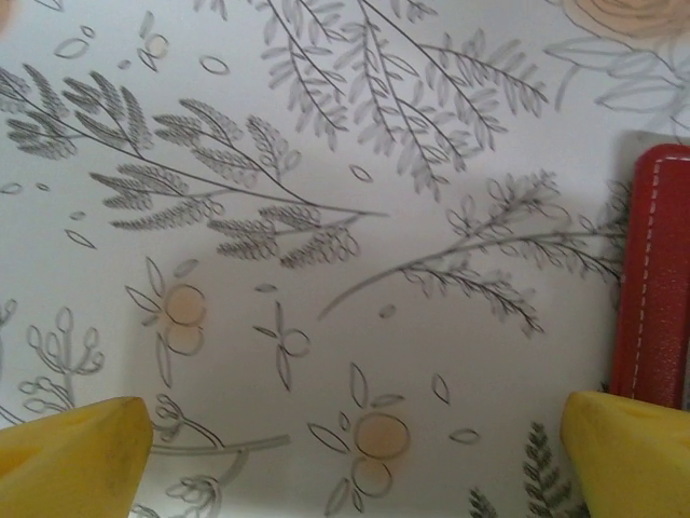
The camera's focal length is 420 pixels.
Q: How much do I need to move up or down, in my own frame, to center the gripper on the red card holder at [650, 353]? Tell me briefly.
A: Looks like 1.5 centimetres up.
Q: how much to nudge the hand left or right for the red card holder at [650, 353]
Tell me briefly.
A: Around 6.3 centimetres to the right.
